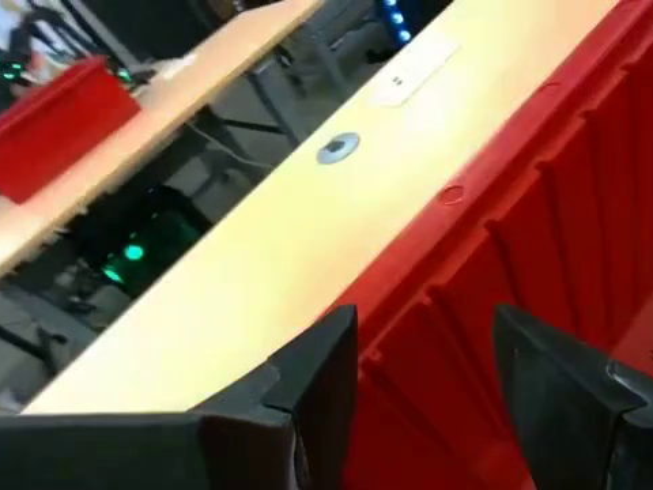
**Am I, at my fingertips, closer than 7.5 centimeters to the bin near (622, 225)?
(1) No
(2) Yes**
(1)

